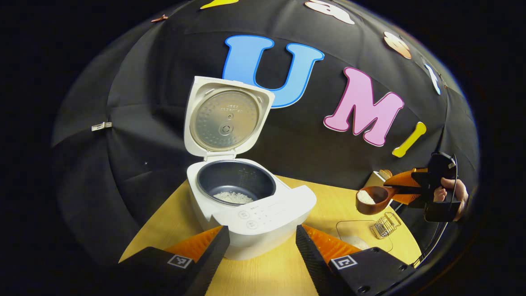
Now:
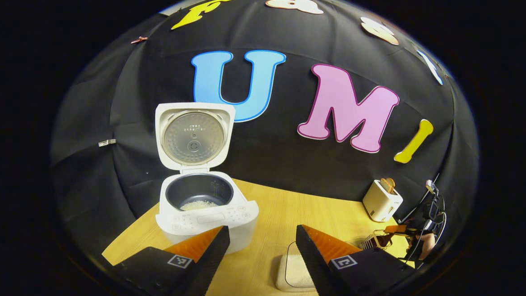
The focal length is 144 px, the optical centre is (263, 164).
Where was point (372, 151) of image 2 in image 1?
[378, 145]
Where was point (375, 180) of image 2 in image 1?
[374, 171]
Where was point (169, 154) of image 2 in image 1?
[195, 137]
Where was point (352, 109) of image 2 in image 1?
[369, 108]
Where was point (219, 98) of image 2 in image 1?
[254, 82]
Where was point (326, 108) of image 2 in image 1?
[350, 104]
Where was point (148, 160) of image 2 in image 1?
[149, 148]
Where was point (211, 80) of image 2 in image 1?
[247, 63]
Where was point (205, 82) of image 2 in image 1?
[239, 64]
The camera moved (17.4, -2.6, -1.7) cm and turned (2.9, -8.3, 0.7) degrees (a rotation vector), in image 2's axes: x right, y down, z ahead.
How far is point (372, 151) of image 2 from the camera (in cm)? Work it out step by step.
Same point in image 1: (378, 145)
Lens distortion: too large to triangulate
Estimated depth: about 46.3 cm
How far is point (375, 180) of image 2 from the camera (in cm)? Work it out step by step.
Same point in image 1: (374, 171)
Lens distortion: too large to triangulate
Estimated depth: about 56.3 cm
